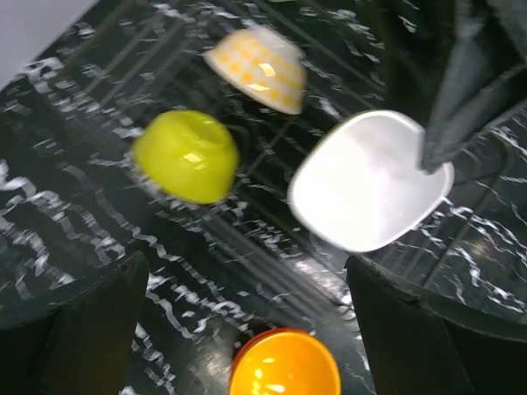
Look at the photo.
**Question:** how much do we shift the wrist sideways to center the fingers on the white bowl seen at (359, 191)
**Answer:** Something like 3.4 in to the right.

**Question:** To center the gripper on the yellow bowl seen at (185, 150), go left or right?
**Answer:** Left!

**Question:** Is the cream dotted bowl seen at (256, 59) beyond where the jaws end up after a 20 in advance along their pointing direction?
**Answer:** No

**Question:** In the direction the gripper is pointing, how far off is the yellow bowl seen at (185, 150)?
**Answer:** 6.9 in or so.

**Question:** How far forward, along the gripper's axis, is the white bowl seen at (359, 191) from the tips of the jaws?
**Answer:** The white bowl seen at (359, 191): 4.2 in.

